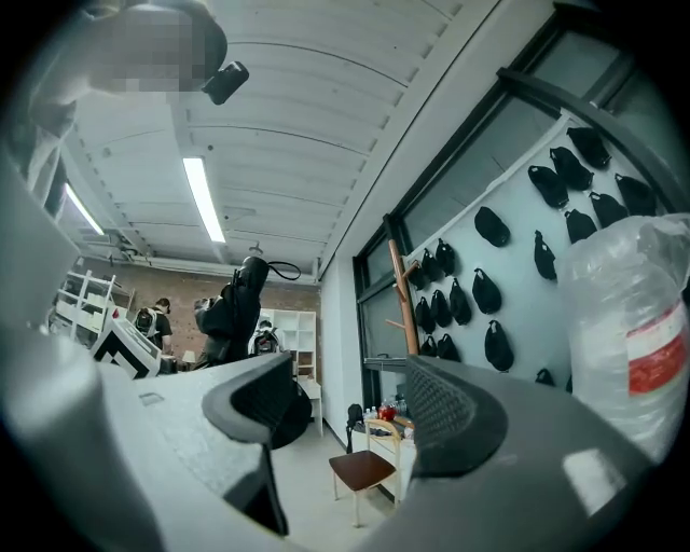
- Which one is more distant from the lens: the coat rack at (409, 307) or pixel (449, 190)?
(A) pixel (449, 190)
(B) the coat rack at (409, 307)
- (A)
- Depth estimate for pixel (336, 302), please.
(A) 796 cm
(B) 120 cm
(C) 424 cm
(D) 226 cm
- (D)
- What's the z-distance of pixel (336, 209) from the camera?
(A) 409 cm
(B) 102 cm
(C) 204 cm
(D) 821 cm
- (C)
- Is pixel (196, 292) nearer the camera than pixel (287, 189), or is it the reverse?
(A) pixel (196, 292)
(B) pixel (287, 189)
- (B)
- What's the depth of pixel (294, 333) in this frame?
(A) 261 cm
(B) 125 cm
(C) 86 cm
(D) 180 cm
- (A)
